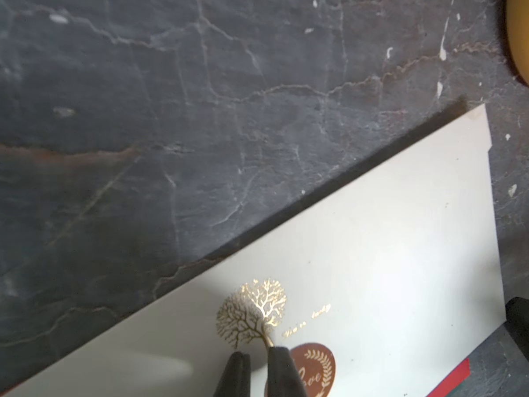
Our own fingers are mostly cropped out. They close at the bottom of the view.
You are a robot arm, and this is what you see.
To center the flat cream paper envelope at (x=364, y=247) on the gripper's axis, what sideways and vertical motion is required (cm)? Shift 4.0 cm right and 2.4 cm up.
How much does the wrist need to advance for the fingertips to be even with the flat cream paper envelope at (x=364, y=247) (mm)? 30 mm.
